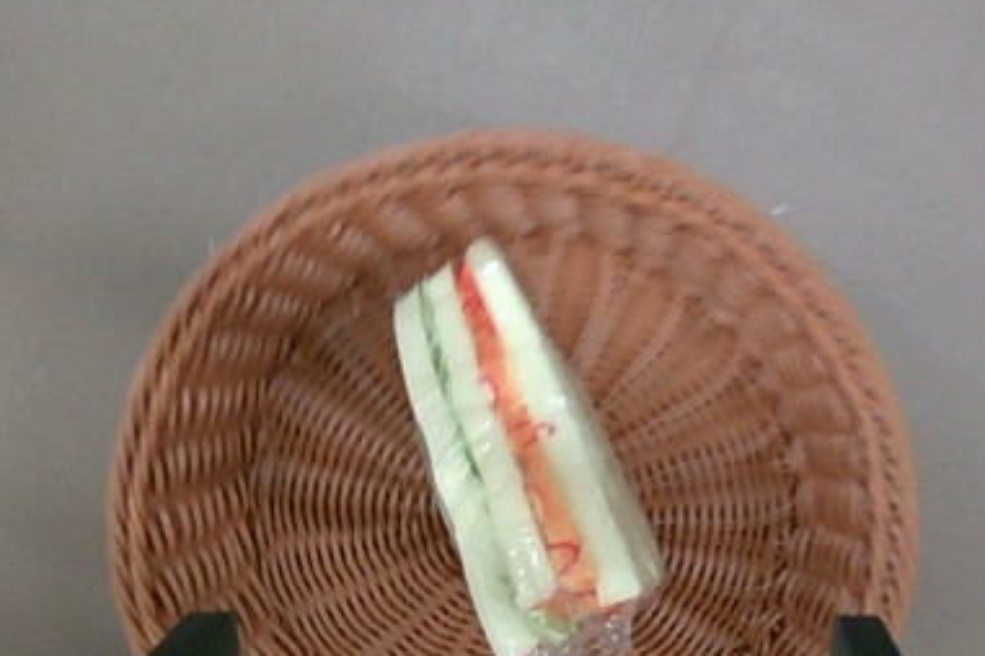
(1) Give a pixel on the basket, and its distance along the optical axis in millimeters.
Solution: (301, 453), 396 millimeters
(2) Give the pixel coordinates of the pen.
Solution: not in frame
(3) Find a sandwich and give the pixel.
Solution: (520, 466)
